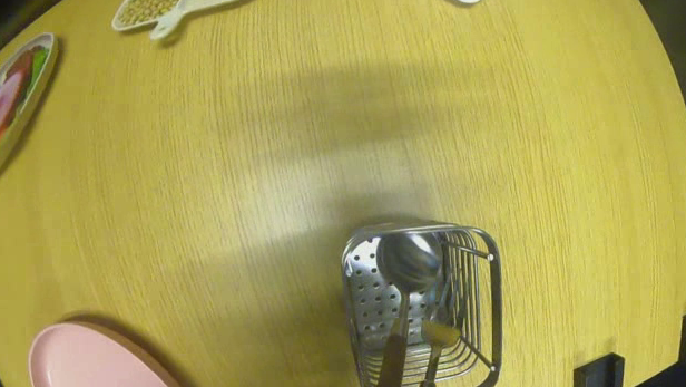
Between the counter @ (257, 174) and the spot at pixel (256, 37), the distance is 5.4 inches.
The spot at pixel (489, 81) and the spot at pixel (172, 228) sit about 11.0 inches from each other.
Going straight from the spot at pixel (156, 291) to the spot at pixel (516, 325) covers 11.7 inches.
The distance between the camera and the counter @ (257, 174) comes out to 10.5 inches.
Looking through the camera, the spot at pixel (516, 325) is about 10.1 inches away.
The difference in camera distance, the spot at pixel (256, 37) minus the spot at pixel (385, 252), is 1.5 inches.
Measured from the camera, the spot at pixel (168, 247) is 10.2 inches away.
